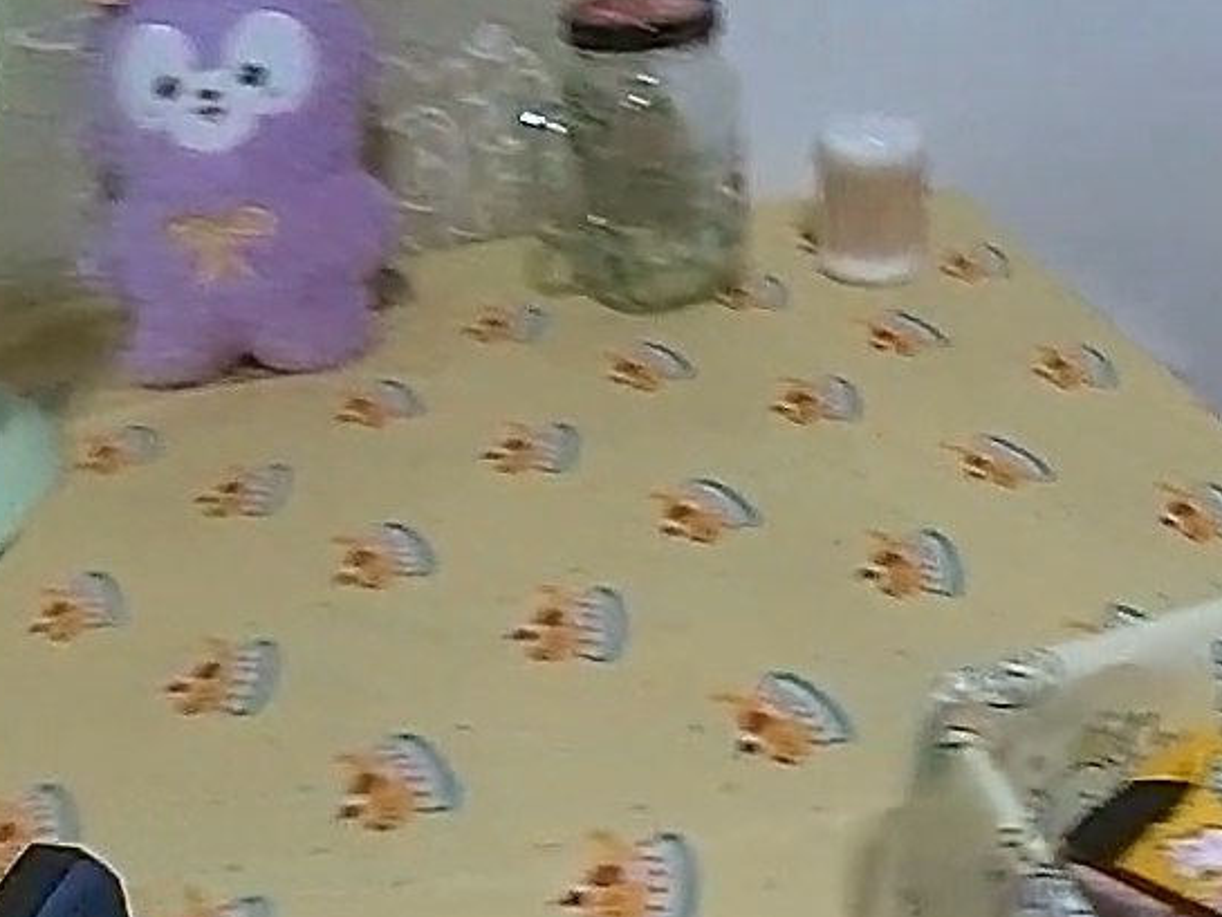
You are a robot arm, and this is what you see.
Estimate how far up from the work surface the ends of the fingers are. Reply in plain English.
The tips are 18.9 cm up.
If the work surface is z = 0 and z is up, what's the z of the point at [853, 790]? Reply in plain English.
Its height is 0.0 cm.
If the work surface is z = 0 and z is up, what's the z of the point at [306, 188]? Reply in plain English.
It's 8.3 cm up.
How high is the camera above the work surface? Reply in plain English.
It's 28.8 cm up.
